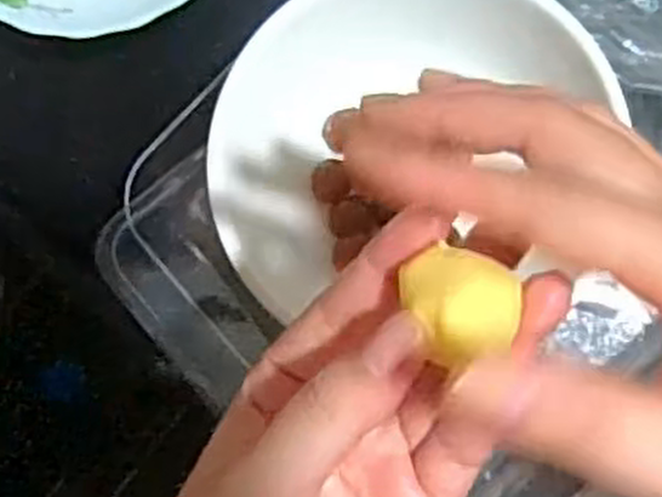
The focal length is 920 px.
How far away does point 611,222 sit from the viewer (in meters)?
0.205

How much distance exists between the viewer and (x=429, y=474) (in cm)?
25.5

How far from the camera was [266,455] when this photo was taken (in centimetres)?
22.9

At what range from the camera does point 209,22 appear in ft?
1.880

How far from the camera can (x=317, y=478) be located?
0.740 ft

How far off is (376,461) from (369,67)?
0.202 m

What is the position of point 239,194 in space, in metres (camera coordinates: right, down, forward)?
(-0.040, -0.024, 0.399)

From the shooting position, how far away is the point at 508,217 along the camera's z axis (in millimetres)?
211

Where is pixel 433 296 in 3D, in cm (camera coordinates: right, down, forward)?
(2.4, 1.1, 22.0)

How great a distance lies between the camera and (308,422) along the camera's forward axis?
22.3 cm

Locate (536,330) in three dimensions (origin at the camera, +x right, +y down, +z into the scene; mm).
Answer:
(50, 19, 230)

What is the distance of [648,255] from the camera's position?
8.01 inches

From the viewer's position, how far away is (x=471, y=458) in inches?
9.89
